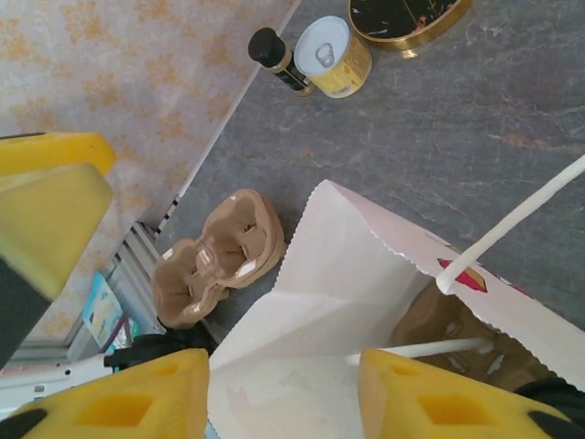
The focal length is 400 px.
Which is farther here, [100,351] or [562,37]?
[100,351]

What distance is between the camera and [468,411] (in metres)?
0.071

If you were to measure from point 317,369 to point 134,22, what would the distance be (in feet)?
1.706

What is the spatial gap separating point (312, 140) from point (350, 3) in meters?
0.181

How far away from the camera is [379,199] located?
451 mm

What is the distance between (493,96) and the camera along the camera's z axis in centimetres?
40.3

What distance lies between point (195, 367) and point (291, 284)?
10.7 cm

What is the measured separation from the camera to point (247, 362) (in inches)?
8.01

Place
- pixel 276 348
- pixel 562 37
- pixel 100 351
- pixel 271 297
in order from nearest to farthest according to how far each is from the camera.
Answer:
pixel 271 297 → pixel 276 348 → pixel 562 37 → pixel 100 351

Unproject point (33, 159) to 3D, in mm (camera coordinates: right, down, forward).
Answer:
(-116, -27, 175)

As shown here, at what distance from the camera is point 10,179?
11.3 centimetres

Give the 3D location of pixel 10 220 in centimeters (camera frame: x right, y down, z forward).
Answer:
(-7.6, 0.0, 10.5)

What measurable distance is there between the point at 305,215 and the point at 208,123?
1.880 feet

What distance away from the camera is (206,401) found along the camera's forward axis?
90mm

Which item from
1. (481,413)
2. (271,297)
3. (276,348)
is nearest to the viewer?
(481,413)

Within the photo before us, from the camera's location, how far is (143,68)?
0.577 meters

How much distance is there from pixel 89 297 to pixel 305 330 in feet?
2.103

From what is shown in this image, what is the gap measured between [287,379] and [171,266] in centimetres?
36.8

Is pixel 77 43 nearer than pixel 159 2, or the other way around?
pixel 77 43

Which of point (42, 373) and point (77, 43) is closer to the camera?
point (42, 373)

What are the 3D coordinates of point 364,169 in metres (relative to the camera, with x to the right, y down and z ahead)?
(0.085, -0.058, 0.469)

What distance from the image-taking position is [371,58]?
49.4cm

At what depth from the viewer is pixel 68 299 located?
710mm
